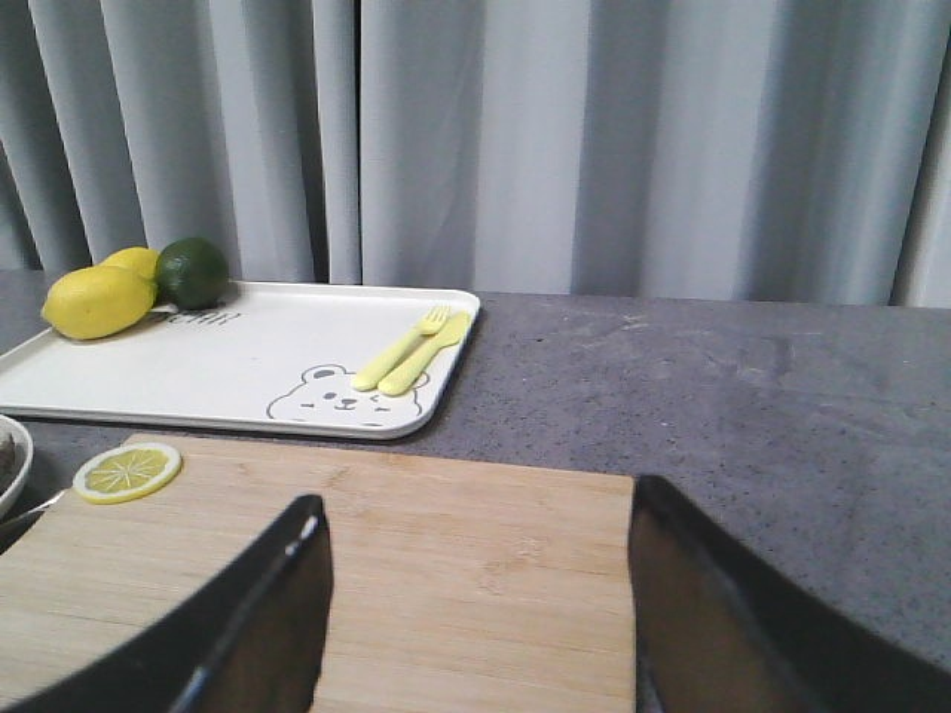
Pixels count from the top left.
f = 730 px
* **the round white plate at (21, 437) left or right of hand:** Left
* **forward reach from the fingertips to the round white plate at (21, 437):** 30 centimetres
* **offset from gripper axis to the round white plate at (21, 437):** Left 28 centimetres; down 14 centimetres
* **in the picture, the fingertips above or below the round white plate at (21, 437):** Below
